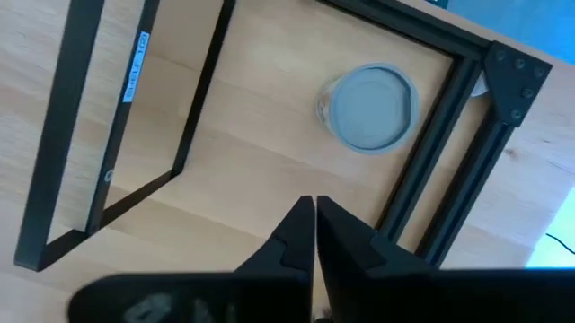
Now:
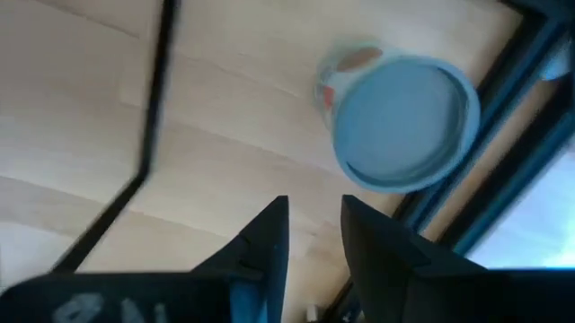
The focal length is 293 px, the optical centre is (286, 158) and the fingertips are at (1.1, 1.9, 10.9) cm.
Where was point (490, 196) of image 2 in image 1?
[454, 192]
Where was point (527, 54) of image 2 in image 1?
[458, 80]
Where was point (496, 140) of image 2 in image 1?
[450, 145]
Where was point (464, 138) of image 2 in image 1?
[412, 118]
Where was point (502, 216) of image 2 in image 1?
[466, 212]
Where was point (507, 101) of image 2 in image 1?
[450, 115]
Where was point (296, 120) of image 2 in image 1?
[304, 130]
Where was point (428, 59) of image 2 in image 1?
[383, 65]
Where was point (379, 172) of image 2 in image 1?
[367, 143]
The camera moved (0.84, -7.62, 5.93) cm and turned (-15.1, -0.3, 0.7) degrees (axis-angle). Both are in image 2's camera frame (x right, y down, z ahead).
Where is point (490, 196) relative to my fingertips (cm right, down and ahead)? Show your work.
In image 1: (454, 192)
Lens distortion: small
Corrected for the turn = (454, 192) rotated by (15.1, 0.3, -0.7) degrees = (457, 112)
Shift in y = 112 − 196 = -84 px
Pixels from centre = 112 − 158 = -46 px
Depth = (focal length × move down − pixels from centre × move ahead) / shift = (293 × (-7.62) − (-46) × 5.93) / (-84) = (-2232.66 − (-272.78)) / (-84) = -1959.88 / (-84) = 23.3 cm
Right of the camera ≈ 16.4 cm
Down from the camera ≈ 3.0 cm
From the fingertips = (right, down, depth) − fingertips = (16.4, 3.0, 23.3) − (1.1, 1.9, 10.9) = (15.3, 1.1, 12.4) cm
Is that point where the fingertips would close? no
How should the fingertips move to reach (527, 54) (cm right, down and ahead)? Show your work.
In image 1: (458, 80)
Lens distortion: small
Corrected for the turn = (458, 80) rotated by (15.1, 0.3, -0.7) degrees = (479, -14)
Shift in y = -14 − 54 = -68 px
Pixels from centre = -14 − 158 = -172 px
Depth = (focal length × move down − pixels from centre × move ahead) / shift = (293 × (-7.62) − (-172) × 5.93) / (-68) = (-2232.66 − (-1019.96)) / (-68) = -1212.7 / (-68) = 17.8 cm
Right of the camera ≈ 14.9 cm
Down from the camera ≈ -6.4 cm
From the fingertips = (right, down, depth) − fingertips = (14.9, -6.4, 17.8) − (1.1, 1.9, 10.9) = (13.8, -8.3, 6.9) cm
Is that point where the fingertips would close? no
